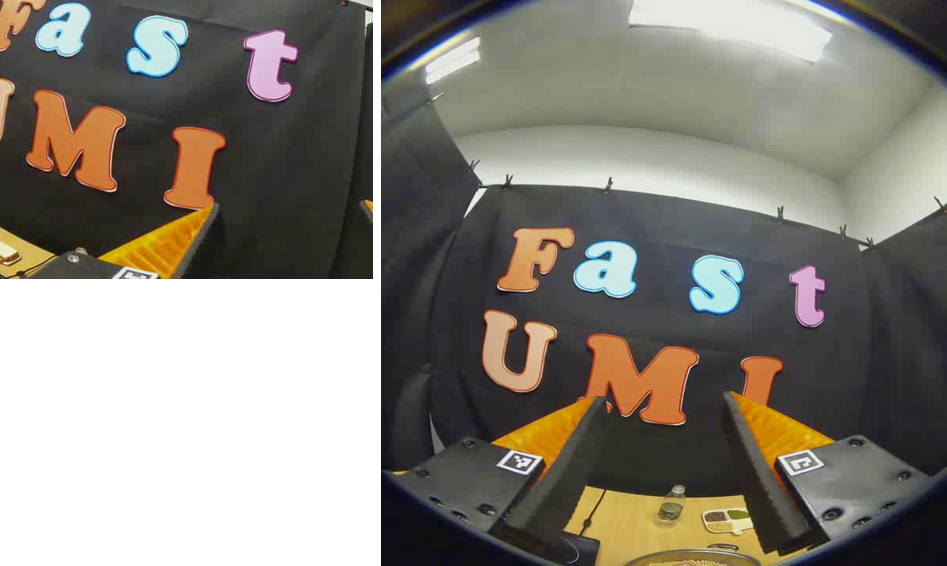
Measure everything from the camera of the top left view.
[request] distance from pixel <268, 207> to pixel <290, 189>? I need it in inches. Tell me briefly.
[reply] distance from pixel <268, 207> to pixel <290, 189> is roughly 3.6 in
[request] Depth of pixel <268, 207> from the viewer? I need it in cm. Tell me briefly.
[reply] Pixel <268, 207> lies at roughly 83.8 cm from the camera.
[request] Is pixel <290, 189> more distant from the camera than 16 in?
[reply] yes
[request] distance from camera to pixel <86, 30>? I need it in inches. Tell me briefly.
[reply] The estimated depth of pixel <86, 30> from the camera is 38.6 in.
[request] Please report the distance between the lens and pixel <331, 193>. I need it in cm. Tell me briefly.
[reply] Seen from the camera, pixel <331, 193> lies at a depth of 77.4 cm.
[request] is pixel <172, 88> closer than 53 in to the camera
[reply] yes
